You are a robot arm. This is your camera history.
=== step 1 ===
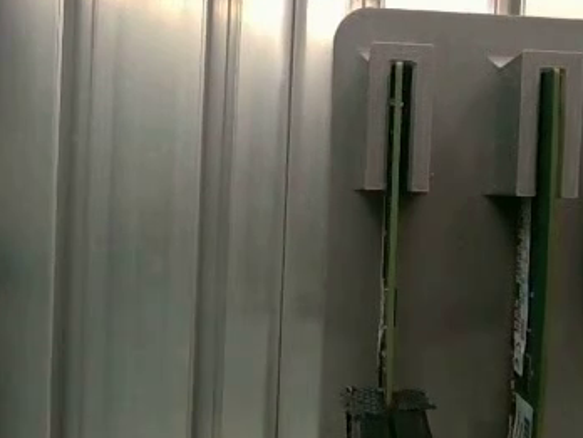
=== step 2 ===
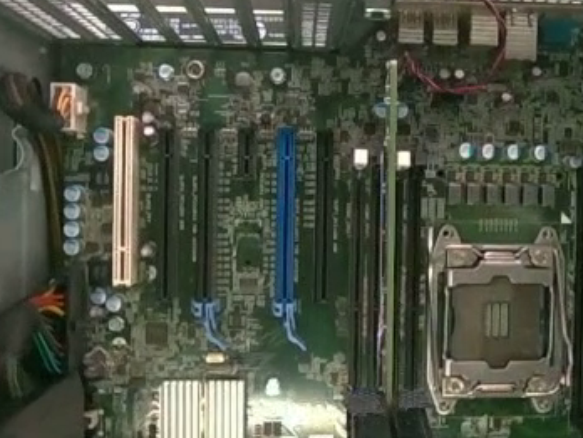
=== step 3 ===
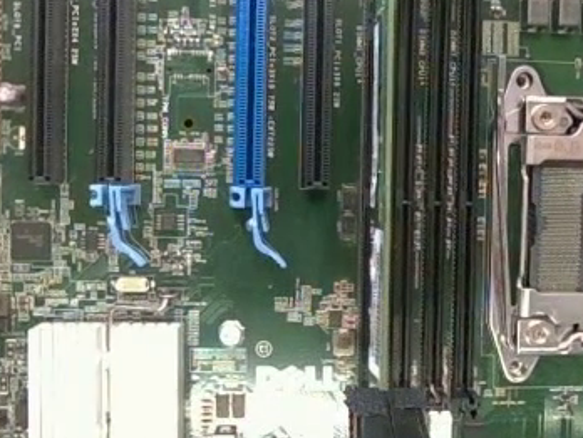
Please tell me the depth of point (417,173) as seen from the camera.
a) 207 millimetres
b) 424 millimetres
a
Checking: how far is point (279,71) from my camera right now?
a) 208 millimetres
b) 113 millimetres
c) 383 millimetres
a
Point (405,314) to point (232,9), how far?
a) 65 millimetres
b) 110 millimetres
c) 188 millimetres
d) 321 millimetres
b
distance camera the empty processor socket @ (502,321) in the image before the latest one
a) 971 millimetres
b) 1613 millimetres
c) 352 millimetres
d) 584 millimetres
c
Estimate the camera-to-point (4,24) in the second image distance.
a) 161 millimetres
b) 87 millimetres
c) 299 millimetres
c
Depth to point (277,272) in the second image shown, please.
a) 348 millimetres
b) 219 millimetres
a
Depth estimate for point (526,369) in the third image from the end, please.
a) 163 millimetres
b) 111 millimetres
a
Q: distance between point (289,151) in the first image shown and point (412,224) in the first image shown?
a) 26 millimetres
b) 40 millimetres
b
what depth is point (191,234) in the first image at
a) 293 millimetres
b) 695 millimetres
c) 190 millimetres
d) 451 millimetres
c
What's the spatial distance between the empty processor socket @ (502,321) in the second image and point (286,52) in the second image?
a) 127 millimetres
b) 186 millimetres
b
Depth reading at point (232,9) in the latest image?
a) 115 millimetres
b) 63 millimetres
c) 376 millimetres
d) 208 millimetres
d
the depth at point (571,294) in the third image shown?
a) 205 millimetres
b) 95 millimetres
a
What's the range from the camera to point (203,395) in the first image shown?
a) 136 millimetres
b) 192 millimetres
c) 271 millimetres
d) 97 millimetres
b
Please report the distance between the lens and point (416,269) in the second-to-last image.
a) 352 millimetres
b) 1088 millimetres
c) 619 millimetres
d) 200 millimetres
a
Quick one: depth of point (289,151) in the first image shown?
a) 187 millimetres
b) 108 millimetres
a
